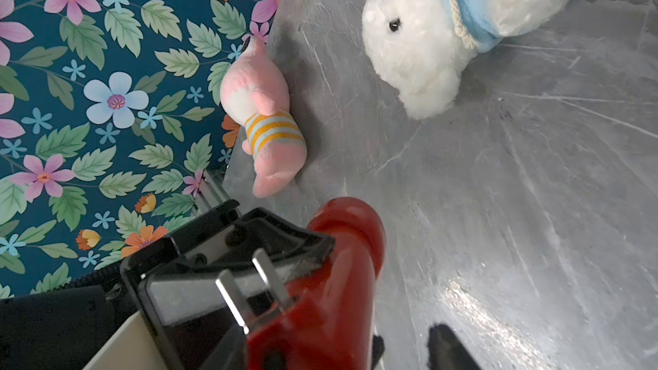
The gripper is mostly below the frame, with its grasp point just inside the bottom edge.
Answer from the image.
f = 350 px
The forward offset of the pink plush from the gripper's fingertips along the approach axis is 0.366m.
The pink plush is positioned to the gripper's left.
